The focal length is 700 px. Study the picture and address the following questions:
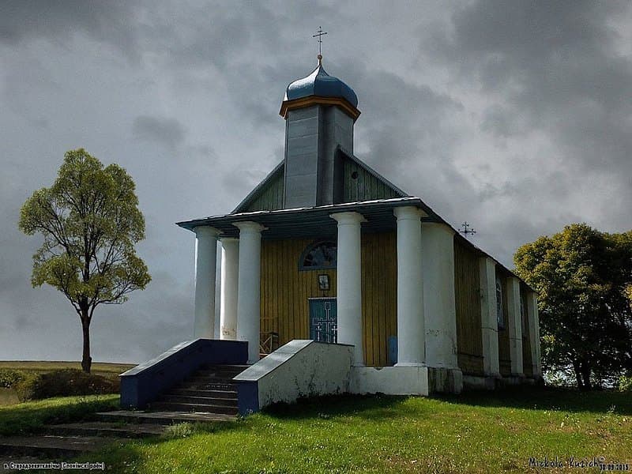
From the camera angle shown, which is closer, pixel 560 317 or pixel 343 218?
pixel 343 218

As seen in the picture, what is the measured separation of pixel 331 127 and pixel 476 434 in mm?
10754

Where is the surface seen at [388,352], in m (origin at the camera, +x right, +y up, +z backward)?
(1.87, -3.00, -18.16)

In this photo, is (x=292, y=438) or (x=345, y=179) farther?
(x=345, y=179)

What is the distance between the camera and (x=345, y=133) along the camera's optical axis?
19.9 metres

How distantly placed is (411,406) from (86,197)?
16009 millimetres

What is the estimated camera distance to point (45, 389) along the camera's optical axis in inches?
741

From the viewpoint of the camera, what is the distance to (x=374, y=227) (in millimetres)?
18391

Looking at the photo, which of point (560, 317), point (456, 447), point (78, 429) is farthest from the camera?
point (560, 317)

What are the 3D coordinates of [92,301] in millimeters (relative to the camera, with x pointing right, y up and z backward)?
(-7769, -2234, -24312)

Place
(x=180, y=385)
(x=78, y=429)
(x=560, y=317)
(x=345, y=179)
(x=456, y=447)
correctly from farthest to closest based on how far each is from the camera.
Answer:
(x=560, y=317) > (x=345, y=179) > (x=180, y=385) > (x=78, y=429) > (x=456, y=447)

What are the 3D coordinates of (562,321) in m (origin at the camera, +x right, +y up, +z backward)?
(10.88, -3.75, -30.98)

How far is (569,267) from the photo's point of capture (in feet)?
103

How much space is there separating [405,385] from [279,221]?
531cm

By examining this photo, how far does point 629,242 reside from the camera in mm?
31656

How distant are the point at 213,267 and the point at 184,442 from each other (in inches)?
373

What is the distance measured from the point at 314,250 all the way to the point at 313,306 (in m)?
1.60

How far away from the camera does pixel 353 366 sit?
16078 millimetres

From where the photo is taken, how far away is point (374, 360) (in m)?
18.3

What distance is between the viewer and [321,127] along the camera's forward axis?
19.4m

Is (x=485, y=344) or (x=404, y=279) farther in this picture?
(x=485, y=344)

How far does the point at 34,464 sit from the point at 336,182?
37.3 ft

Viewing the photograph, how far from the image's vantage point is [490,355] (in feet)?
70.3
